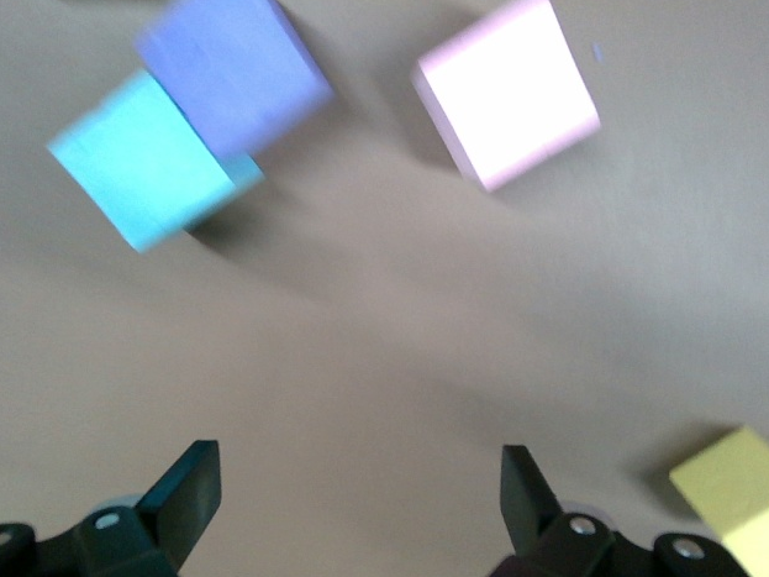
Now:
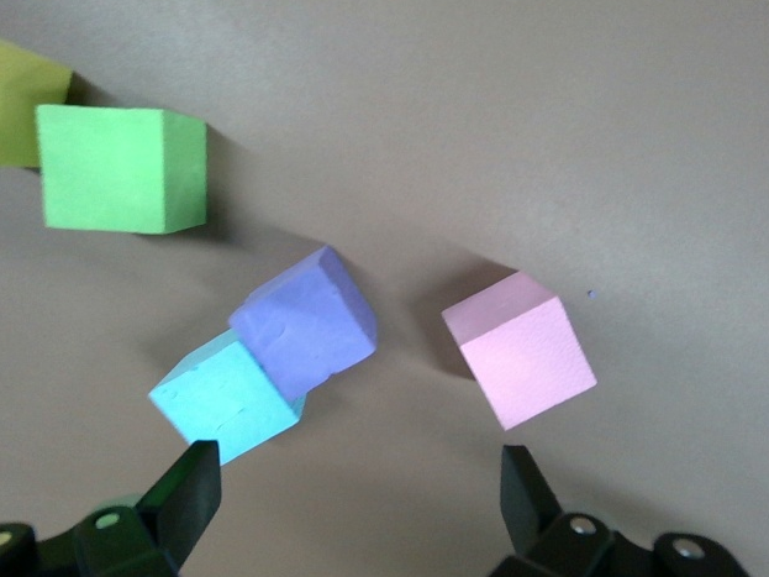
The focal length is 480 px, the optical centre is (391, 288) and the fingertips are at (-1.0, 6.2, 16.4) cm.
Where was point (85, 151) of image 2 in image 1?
out of view
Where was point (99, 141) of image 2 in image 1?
out of view
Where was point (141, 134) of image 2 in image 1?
out of view
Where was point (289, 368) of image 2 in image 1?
[214, 110]
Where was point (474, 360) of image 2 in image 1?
[444, 91]
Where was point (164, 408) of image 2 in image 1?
[75, 172]
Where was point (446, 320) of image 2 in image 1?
[415, 79]
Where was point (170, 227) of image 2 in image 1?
out of view
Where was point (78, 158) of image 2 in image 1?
out of view
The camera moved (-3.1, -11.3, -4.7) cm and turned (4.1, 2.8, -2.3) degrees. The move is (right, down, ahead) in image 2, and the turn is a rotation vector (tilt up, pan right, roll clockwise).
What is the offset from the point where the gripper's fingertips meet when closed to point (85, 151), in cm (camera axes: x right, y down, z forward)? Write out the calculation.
Same point in image 1: out of view, so can't triangulate
Depth ≈ 23.1 cm
Right of the camera ≈ -14.9 cm
Down from the camera ≈ -6.7 cm
From the fingertips = (right, down, depth) - fingertips = (-14.9, -6.7, 23.1) - (-1.0, 6.2, 16.4) = (-13.9, -12.9, 6.7) cm
Is that point where the fingertips would close? no
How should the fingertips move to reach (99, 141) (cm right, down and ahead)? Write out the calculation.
Same point in image 1: out of view, so can't triangulate
Depth ≈ 23.0 cm
Right of the camera ≈ -14.2 cm
Down from the camera ≈ -7.1 cm
From the fingertips = (right, down, depth) - fingertips = (-14.2, -7.1, 23.0) - (-1.0, 6.2, 16.4) = (-13.2, -13.3, 6.6) cm
Is that point where the fingertips would close? no
